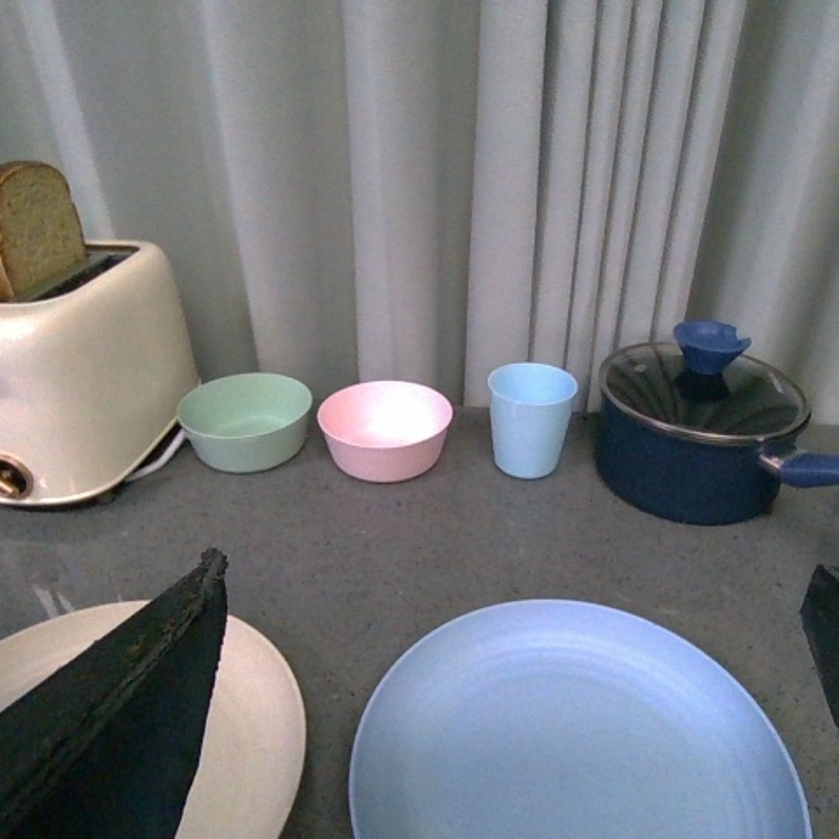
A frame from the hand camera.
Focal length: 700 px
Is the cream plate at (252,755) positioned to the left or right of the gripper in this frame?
It's left for the cream plate at (252,755).
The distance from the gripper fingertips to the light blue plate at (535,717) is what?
The fingertips are 0.328 m from the light blue plate at (535,717).
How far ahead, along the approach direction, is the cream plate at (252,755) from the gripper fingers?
0.149 m along the approach axis.
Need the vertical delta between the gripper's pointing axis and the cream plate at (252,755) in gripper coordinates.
Looks like 0.258 m down.
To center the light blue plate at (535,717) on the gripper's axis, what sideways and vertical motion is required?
To line the gripper up with the light blue plate at (535,717) in its own frame, it should move 0.038 m right and 0.269 m down.
